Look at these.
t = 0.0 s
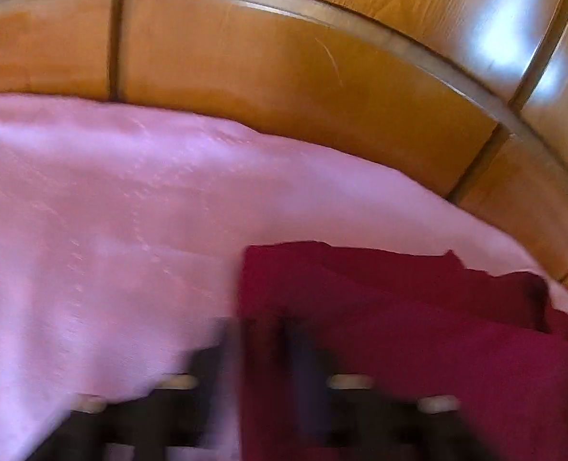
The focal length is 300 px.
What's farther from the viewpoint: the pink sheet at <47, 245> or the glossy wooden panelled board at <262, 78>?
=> The glossy wooden panelled board
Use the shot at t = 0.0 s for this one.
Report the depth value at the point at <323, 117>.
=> 0.287 m
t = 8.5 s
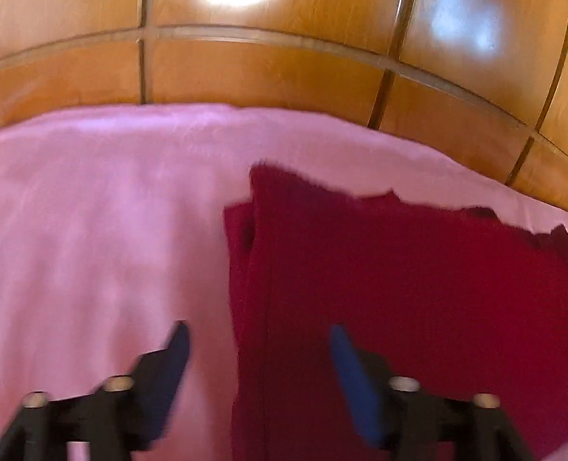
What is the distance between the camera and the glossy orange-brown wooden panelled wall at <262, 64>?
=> 0.408 m
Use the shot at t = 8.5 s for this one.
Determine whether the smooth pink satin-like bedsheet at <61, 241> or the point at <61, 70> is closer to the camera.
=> The smooth pink satin-like bedsheet at <61, 241>
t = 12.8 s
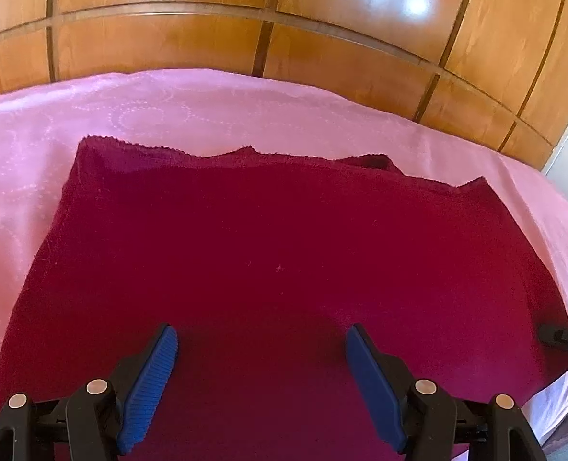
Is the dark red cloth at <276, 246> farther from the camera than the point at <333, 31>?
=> No
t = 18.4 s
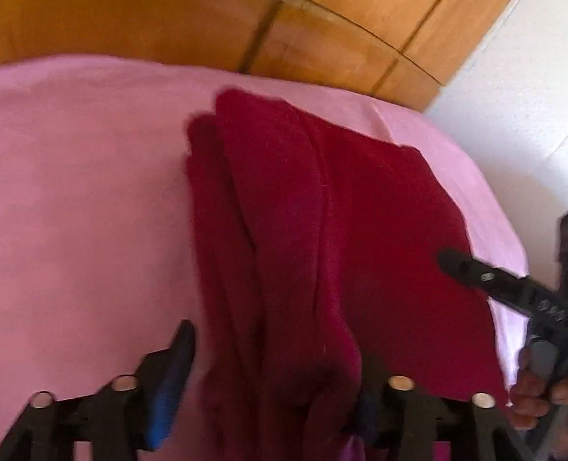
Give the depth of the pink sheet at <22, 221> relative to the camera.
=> 0.125 m
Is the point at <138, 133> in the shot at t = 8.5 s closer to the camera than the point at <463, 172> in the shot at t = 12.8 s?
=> Yes
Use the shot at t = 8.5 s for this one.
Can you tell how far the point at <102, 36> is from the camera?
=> 0.333 m
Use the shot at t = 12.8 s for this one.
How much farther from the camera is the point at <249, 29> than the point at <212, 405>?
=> 0.327 m
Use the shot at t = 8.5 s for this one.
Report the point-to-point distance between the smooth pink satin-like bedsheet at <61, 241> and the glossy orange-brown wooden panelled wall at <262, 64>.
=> 0.376 m
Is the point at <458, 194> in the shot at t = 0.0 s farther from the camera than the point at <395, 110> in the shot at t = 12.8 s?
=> No
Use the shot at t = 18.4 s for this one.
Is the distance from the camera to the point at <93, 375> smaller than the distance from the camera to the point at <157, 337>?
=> Yes
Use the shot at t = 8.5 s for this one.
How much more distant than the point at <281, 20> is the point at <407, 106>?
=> 0.093 m
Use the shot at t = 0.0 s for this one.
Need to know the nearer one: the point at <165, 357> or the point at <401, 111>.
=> The point at <165, 357>
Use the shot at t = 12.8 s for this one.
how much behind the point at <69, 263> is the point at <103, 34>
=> 0.232 m
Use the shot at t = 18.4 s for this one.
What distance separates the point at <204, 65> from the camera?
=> 0.397 m
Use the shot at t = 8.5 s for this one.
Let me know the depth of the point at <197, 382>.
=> 0.141 m
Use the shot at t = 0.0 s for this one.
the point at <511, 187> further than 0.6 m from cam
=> No
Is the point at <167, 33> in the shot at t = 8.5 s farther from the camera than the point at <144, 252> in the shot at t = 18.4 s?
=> Yes
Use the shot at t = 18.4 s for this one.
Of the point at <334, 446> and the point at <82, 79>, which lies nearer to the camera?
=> The point at <334, 446>
